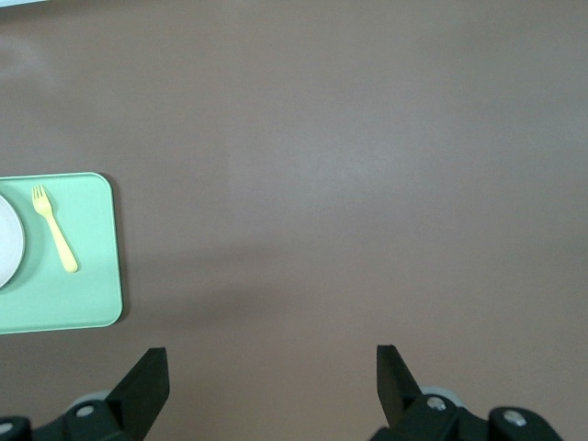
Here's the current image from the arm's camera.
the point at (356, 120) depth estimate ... 612 millimeters
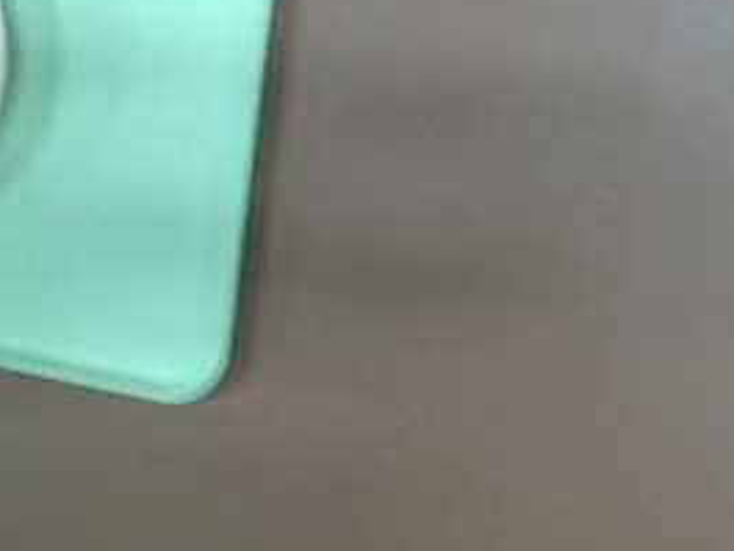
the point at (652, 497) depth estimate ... 560 millimeters
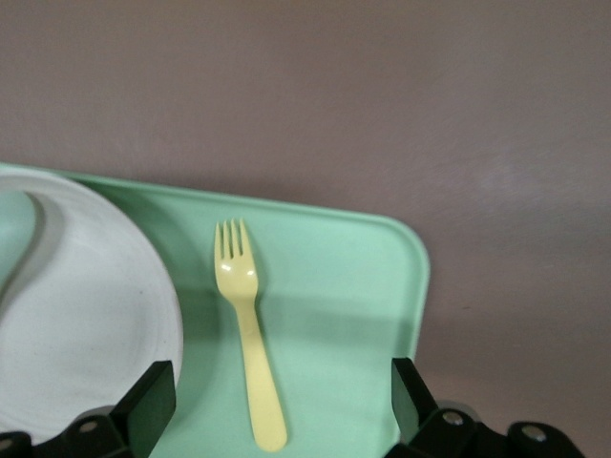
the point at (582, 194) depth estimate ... 225 millimeters
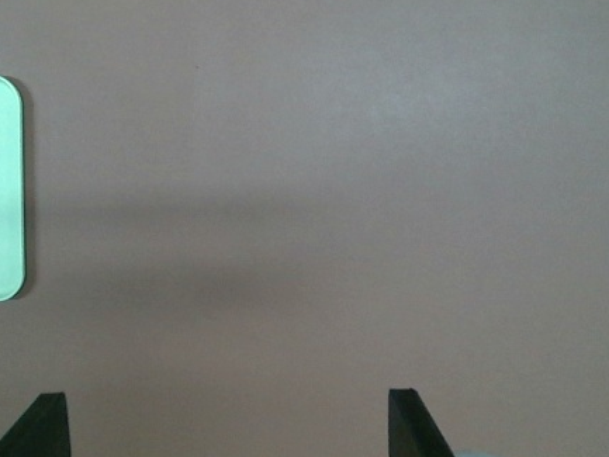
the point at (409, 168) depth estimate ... 603 millimeters
